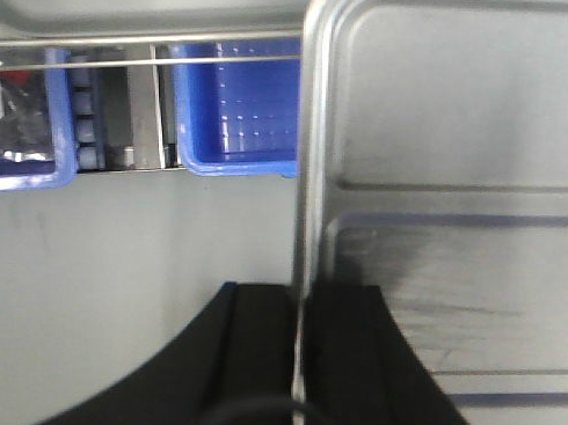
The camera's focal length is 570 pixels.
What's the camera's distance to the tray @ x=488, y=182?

Depth: 0.123m.

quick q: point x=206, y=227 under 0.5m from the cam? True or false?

false

